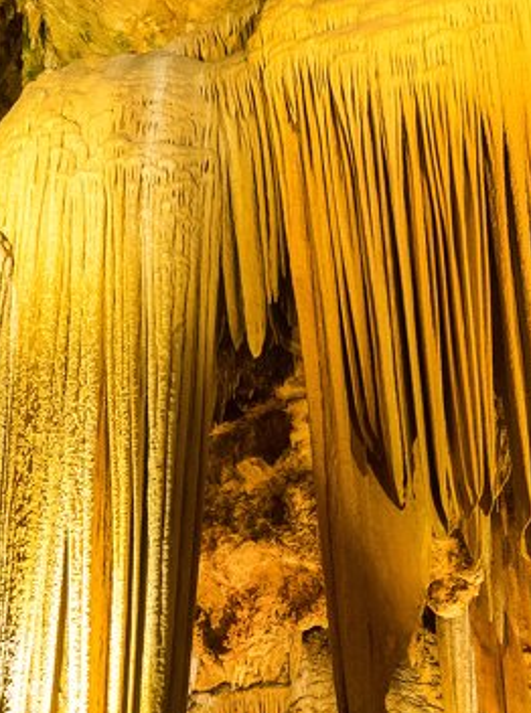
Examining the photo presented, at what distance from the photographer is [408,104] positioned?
191 inches

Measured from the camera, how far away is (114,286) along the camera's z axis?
5.06m

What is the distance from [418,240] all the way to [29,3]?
8.83 ft

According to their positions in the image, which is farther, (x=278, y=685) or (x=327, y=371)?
(x=278, y=685)

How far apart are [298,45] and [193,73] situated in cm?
58

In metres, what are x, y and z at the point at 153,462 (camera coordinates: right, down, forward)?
(-0.44, 0.41, 4.81)

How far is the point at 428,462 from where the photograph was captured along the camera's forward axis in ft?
15.7

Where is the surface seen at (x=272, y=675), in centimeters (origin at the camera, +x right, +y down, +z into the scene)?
(5, 223, 894)

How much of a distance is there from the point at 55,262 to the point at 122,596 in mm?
1413

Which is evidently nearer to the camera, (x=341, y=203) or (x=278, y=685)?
(x=341, y=203)

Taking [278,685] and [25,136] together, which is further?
[278,685]

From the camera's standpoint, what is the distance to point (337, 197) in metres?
5.00

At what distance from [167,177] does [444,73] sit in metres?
1.25

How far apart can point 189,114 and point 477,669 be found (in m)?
4.59

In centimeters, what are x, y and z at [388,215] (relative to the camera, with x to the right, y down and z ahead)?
(50, -57, 493)

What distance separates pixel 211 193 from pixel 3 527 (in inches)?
64.1

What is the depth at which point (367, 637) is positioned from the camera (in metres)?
5.02

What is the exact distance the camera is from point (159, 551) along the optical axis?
4.73 m

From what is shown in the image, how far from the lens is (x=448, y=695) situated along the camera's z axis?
27.6 feet

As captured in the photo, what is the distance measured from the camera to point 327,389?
4.93 m

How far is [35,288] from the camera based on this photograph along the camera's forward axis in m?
5.16
